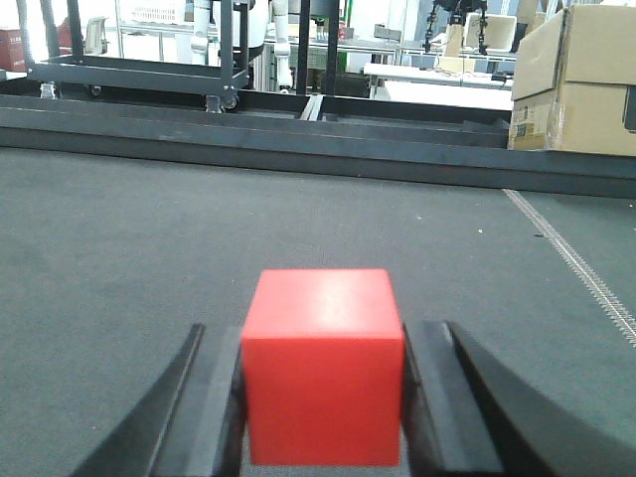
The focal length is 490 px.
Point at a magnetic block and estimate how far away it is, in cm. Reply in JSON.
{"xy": [323, 363], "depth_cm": 10.4}
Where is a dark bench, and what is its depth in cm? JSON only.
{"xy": [150, 229], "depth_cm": 69.9}
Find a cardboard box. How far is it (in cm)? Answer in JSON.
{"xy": [581, 80], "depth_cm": 85.1}
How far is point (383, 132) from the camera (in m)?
1.162
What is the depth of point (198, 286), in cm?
56.7
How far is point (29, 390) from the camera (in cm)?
40.7
